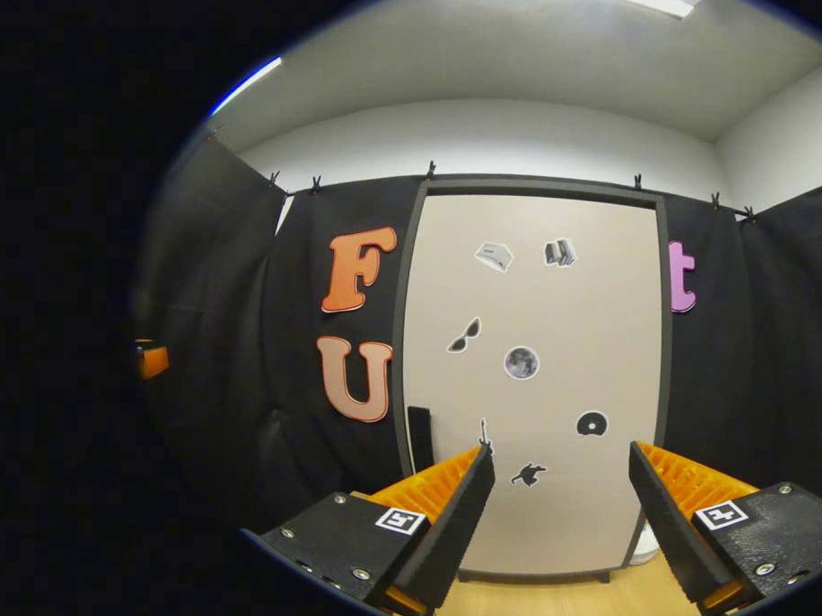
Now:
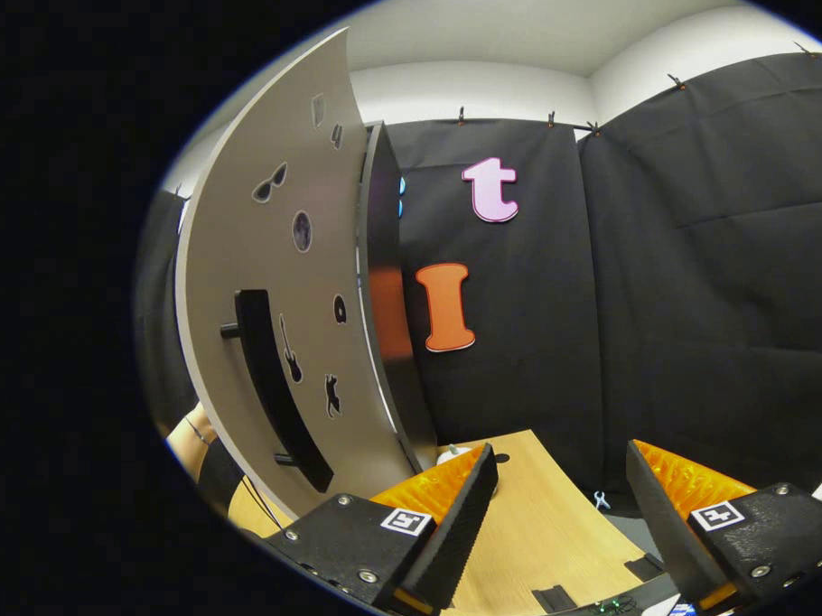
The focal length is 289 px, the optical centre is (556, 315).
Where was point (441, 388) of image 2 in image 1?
hidden
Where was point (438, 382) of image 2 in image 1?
hidden
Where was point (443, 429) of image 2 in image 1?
hidden
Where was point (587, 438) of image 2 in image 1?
hidden
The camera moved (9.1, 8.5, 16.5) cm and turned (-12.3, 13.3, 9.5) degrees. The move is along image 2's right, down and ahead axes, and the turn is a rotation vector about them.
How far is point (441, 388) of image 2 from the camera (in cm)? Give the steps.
Same point in image 1: hidden, so can't triangulate
Estimated depth: about 81.9 cm
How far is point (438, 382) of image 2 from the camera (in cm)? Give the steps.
Same point in image 1: hidden, so can't triangulate
Estimated depth: about 81.5 cm
